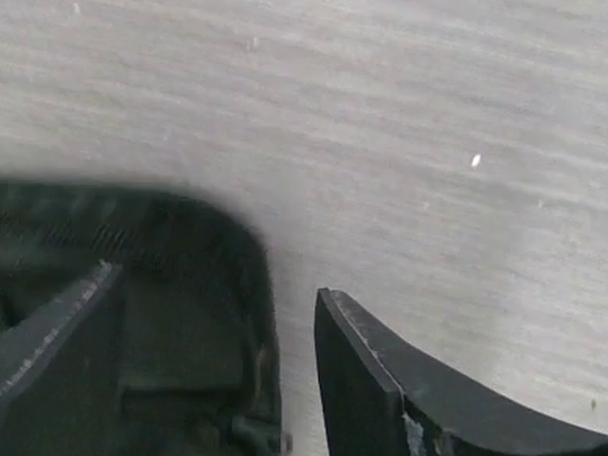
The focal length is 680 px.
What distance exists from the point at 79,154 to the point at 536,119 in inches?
6.66

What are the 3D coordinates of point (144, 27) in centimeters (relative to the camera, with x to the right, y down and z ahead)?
(-6.3, -7.9, 26.0)

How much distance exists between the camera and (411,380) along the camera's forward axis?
3.71 inches

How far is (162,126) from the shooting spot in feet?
0.833

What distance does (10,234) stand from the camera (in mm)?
212

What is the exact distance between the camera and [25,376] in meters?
0.088

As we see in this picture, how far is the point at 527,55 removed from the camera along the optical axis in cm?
25.8

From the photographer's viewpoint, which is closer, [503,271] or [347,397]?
[347,397]

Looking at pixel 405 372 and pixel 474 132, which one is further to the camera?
pixel 474 132

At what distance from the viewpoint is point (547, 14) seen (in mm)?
260

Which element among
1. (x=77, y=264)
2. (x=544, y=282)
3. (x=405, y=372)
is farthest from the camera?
(x=544, y=282)

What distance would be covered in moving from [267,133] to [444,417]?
18.6 centimetres

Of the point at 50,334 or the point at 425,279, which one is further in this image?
the point at 425,279

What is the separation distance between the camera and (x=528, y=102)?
0.255 meters

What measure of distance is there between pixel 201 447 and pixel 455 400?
162 mm

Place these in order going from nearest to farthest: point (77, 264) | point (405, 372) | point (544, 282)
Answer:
point (405, 372)
point (77, 264)
point (544, 282)

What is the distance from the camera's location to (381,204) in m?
0.249

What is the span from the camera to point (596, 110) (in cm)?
25.4

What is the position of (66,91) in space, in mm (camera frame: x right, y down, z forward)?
(-93, -54, 256)

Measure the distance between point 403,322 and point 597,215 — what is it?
3.02 inches

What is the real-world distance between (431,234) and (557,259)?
43mm

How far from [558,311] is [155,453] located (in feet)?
0.481

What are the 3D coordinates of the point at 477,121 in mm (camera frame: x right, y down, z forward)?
(62, -39, 254)
